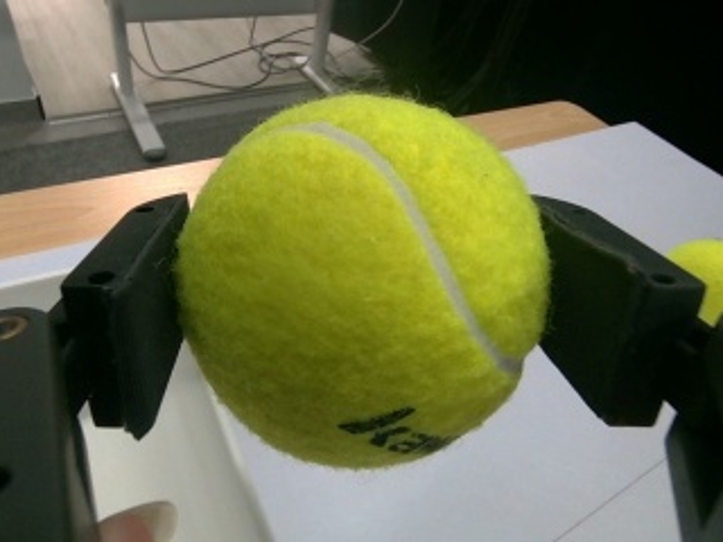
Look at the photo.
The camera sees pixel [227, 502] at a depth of 187 mm.
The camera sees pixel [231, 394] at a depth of 86 mm.
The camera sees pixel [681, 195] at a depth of 555 mm.
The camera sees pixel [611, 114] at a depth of 1420 mm.
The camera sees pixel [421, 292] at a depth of 73 mm.
